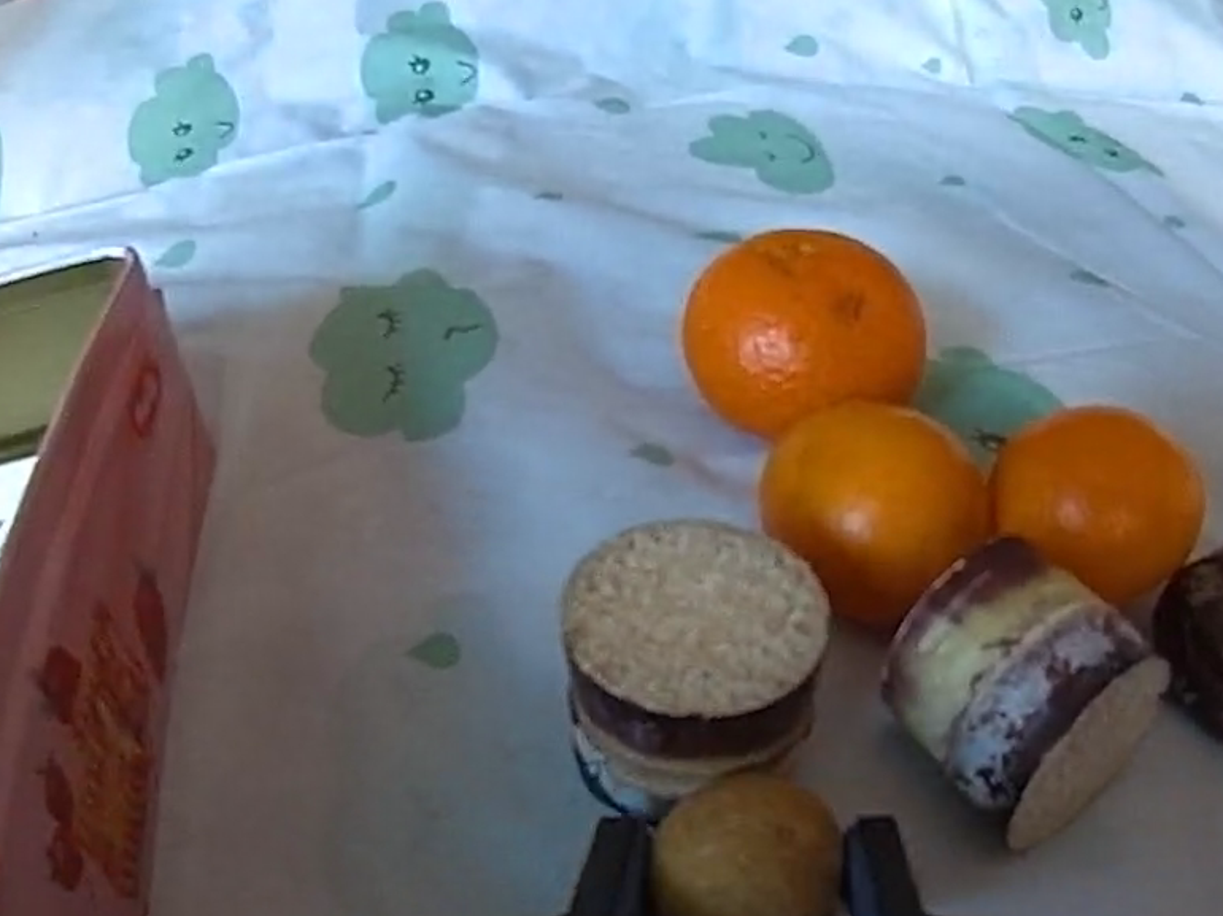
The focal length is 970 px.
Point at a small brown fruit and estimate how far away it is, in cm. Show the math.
Position in the image: (747, 880)
Opposite edges: (652, 881), (841, 881)
Size in pixels = 841 - 652 = 189 px
Physical size ≈ 2.2 cm
Depth = focal length × physical size / size in pixels = 970 × 2.2 / 189 = 11.3 cm
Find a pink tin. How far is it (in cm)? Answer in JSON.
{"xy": [45, 726], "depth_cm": 9.8}
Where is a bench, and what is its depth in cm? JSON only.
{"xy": [617, 186], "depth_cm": 25.9}
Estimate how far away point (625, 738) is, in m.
0.117
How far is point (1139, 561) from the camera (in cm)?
14.9
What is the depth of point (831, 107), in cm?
31.6
